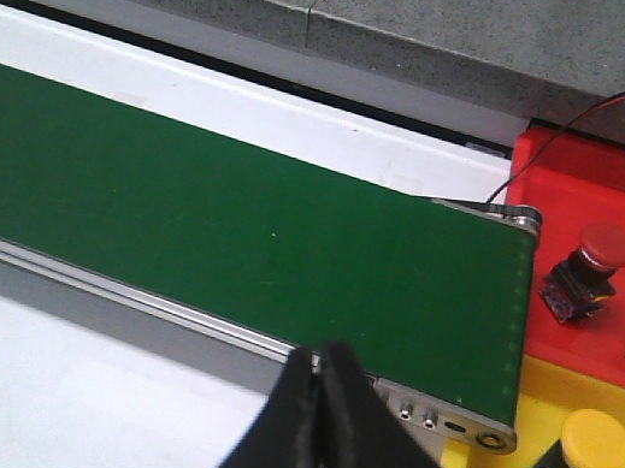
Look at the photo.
State whether the green conveyor belt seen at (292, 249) appears left or right of the gripper. Reply in plain English. Answer: Left, as far as I can tell.
State whether the red button seen at (608, 244) appears left or right of the gripper. Reply in plain English. Answer: Right, as far as I can tell.
How much further along its pointing direction must the tool tip go to reach the level of the red button seen at (608, 244) (centimeters)? Reply in plain English. Answer: Approximately 27.7 cm.
remaining TCP advance to the green conveyor belt (centimeters)? Reply in plain English. Answer: 25.5 cm.
